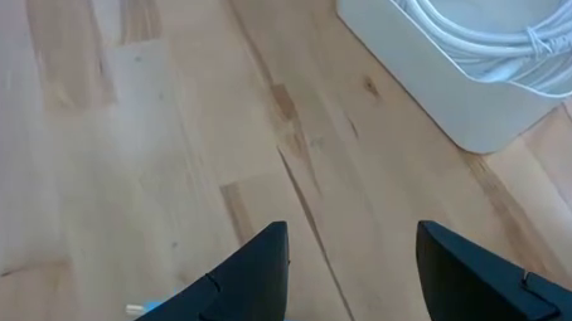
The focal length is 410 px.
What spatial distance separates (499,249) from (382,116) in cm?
12.0

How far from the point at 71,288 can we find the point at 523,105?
26.9cm

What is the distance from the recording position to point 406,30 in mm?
272

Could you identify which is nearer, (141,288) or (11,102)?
(141,288)

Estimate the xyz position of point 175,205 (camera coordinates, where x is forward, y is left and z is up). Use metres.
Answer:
(0.251, 0.065, -0.027)

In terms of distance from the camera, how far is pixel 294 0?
0.341 m

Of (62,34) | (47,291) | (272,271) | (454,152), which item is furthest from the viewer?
(62,34)

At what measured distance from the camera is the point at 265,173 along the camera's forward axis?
0.265 m

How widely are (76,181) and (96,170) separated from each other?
0.013m

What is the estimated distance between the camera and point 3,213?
243 mm

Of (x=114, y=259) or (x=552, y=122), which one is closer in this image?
(x=114, y=259)

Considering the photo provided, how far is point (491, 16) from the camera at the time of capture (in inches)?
13.56

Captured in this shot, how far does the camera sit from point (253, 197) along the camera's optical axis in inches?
10.10

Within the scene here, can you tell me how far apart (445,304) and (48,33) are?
321 millimetres

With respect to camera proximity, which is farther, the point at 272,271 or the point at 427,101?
the point at 427,101

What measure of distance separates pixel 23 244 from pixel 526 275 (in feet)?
0.820

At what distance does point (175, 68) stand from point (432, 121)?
0.188 metres

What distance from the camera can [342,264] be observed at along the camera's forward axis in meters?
0.239

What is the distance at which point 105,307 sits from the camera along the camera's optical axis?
0.221 m

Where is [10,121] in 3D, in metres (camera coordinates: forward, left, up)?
(0.271, 0.170, 0.024)

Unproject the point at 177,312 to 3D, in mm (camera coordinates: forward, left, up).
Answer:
(62, 16, -23)

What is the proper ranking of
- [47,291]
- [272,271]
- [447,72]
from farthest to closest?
[447,72] > [47,291] > [272,271]

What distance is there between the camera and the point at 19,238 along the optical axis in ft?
0.776
